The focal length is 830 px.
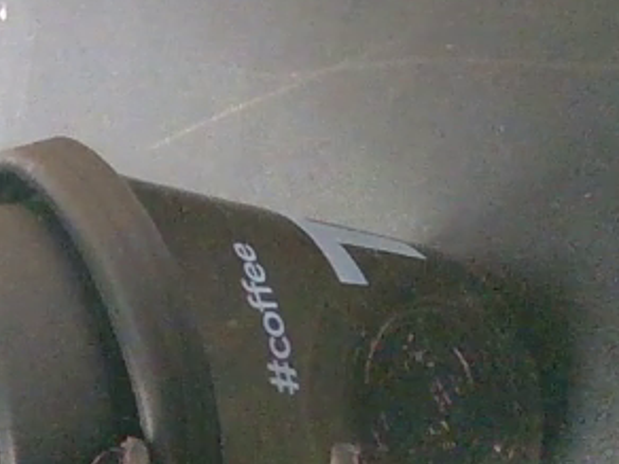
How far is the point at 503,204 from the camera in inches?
6.78

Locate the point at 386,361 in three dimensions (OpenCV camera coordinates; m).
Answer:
(0.011, 0.019, 0.126)

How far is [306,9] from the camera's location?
221mm

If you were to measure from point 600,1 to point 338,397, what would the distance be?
3.65 inches

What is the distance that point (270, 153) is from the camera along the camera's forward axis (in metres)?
0.23

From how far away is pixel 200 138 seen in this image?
258 millimetres

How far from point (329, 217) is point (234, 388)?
0.376 feet

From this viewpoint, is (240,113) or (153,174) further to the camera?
(153,174)

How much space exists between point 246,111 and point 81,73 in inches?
4.59

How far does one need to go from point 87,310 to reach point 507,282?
3.92 inches

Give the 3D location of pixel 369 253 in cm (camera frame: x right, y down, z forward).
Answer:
(1.0, 0.3, 14.4)

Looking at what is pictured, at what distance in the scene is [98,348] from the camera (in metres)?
0.09

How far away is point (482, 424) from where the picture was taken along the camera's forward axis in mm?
142

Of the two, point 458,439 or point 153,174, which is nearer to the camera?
point 458,439

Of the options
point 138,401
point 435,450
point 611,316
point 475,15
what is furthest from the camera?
point 475,15

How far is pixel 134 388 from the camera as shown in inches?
3.66

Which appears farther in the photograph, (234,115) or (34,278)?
(234,115)

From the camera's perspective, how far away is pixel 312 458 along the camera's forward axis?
4.22 inches

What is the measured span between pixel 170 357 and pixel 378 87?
12.2cm

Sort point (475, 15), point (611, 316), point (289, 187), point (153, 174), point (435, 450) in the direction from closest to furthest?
1. point (435, 450)
2. point (611, 316)
3. point (475, 15)
4. point (289, 187)
5. point (153, 174)

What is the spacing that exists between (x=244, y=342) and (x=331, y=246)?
0.04 m

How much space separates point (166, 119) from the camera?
0.27 metres

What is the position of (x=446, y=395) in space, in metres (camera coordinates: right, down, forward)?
(0.021, 0.026, 0.136)
